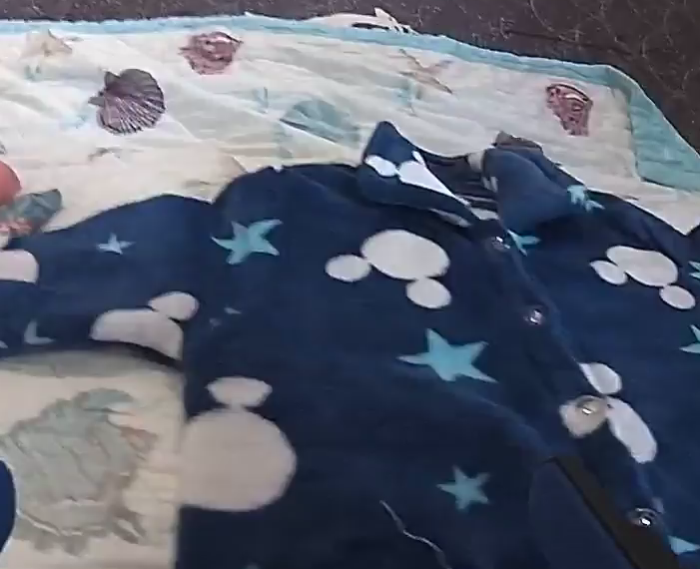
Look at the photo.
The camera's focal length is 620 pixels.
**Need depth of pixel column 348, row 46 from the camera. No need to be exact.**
From the lens, pixel column 348, row 46 is about 86 cm away.

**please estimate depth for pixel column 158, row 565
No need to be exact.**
Looking through the camera, pixel column 158, row 565 is about 23 cm away.

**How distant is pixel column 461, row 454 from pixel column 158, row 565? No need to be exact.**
The 3D distance between pixel column 158, row 565 and pixel column 461, row 454 comes to 14 cm.

